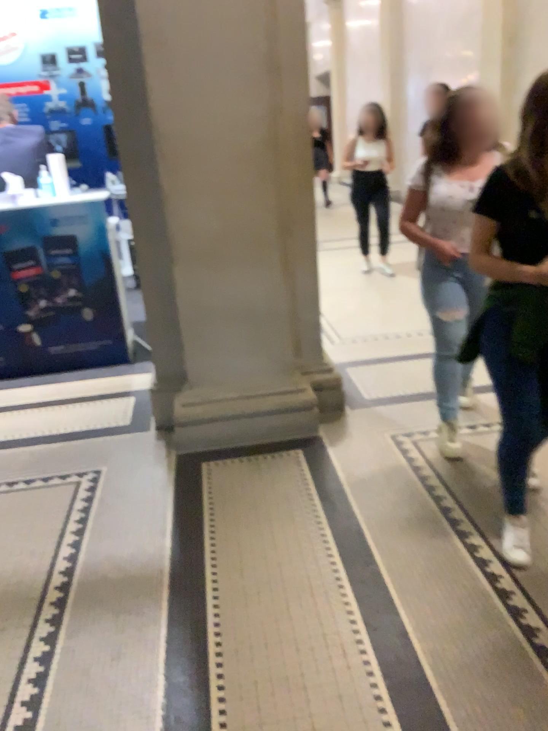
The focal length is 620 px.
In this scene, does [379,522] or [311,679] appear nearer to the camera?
[311,679]

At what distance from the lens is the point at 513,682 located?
1673 millimetres

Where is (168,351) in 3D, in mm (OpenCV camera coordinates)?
(-541, -61, 3121)

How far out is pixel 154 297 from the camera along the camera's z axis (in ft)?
10.0

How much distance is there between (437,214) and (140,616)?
1970 mm

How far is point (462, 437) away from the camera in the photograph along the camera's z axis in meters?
2.83

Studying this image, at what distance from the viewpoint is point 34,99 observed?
13.3 ft

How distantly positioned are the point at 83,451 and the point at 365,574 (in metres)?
1.67

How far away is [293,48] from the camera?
2.78m

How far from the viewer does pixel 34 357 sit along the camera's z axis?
415 cm

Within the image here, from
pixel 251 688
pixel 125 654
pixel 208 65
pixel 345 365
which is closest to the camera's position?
pixel 251 688

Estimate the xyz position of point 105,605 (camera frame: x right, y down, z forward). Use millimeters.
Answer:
(-567, 809, 2057)

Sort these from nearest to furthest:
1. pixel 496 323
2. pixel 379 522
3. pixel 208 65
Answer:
pixel 496 323 → pixel 379 522 → pixel 208 65

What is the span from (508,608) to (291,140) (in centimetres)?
211

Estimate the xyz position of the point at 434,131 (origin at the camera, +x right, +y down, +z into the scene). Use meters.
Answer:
(0.68, -0.99, 2.63)

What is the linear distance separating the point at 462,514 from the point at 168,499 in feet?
3.97

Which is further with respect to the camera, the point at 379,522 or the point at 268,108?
the point at 268,108

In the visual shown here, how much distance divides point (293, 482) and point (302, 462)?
18 cm

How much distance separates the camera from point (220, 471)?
9.32ft

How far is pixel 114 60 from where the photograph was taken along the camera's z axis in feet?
8.99

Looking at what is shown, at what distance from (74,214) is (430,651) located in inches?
129

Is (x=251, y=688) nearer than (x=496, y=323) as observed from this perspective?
Yes

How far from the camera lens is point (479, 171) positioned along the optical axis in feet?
8.28
